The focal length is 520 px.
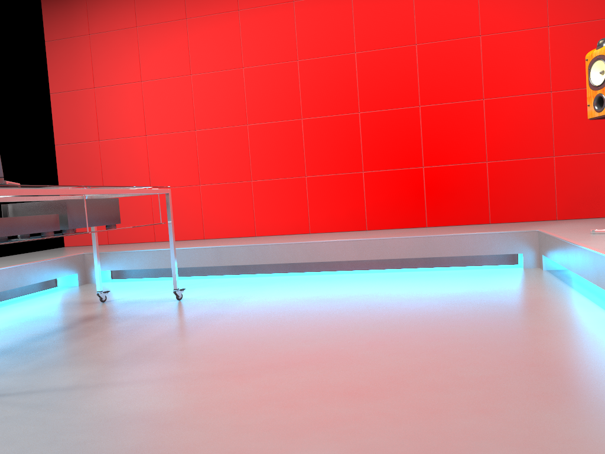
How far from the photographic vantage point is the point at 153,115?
4.87 meters

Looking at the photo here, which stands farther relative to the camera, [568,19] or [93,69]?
[93,69]

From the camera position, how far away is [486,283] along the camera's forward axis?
119 inches

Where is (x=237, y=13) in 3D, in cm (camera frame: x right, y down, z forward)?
(-57, -188, 461)

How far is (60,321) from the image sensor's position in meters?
2.79

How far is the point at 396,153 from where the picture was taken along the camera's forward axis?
4376 mm

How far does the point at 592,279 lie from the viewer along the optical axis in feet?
7.57

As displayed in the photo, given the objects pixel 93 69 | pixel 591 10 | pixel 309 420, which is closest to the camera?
pixel 309 420

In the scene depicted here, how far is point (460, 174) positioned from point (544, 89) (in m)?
0.90

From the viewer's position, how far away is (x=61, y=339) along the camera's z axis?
2.39 m

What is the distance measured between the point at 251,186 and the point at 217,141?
20.4 inches

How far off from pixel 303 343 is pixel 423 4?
3295 millimetres

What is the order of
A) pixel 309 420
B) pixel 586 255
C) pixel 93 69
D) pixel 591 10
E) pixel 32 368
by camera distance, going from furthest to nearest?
pixel 93 69, pixel 591 10, pixel 586 255, pixel 32 368, pixel 309 420

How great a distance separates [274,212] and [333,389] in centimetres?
320

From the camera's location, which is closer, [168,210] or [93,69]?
[168,210]

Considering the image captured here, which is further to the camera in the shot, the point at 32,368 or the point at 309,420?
the point at 32,368

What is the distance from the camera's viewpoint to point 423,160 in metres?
4.33

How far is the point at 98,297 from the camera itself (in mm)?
3503

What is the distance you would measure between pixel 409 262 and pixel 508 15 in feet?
6.93

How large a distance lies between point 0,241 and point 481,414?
5.99 feet

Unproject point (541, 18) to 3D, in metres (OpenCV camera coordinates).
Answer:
(1.85, -1.61, 4.05)

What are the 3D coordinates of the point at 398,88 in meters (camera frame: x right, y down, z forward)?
(0.79, -1.15, 4.34)

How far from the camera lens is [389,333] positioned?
2.10m
